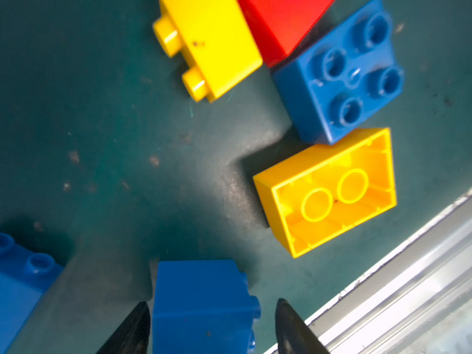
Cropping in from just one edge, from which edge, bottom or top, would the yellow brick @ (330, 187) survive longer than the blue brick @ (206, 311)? bottom
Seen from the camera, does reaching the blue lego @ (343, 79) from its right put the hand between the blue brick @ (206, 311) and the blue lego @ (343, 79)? no
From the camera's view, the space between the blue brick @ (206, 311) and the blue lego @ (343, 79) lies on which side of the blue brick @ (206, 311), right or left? right
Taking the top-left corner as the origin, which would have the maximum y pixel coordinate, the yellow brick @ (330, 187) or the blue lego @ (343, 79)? the yellow brick
